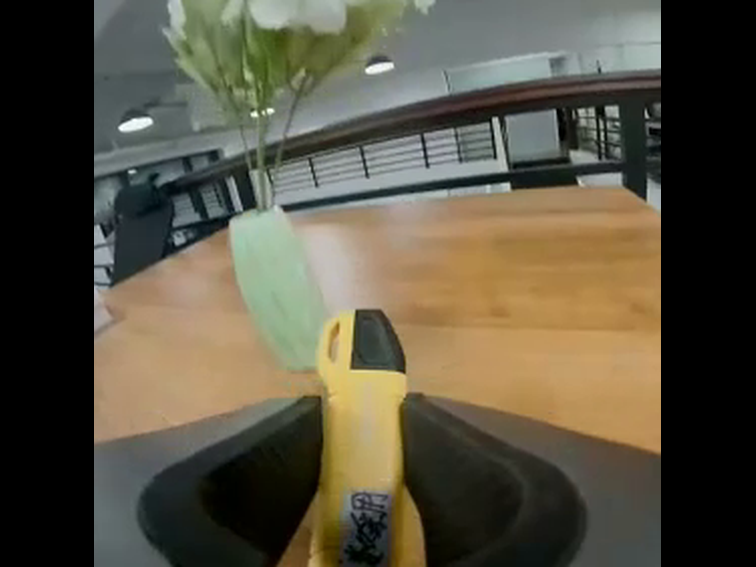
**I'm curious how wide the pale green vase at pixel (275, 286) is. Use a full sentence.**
Width-wise, the pale green vase at pixel (275, 286) comes in at 5.6 centimeters.

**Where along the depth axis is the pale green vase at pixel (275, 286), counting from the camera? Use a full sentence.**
From the viewpoint of this photo, the pale green vase at pixel (275, 286) is 21.3 centimeters away.

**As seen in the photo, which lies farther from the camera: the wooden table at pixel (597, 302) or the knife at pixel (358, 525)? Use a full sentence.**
Of the pair the wooden table at pixel (597, 302) and the knife at pixel (358, 525), the one farther out is the wooden table.

